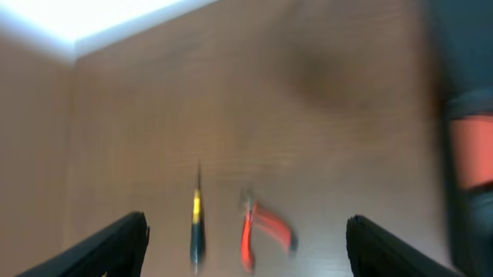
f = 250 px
TCP aim correction toward the dark-handled screwdriver @ (x=197, y=243):
left 0.080 meters and down 0.253 meters
the dark-handled screwdriver @ (x=197, y=243) forward offset from the gripper tips along the approach axis:
0.213 meters
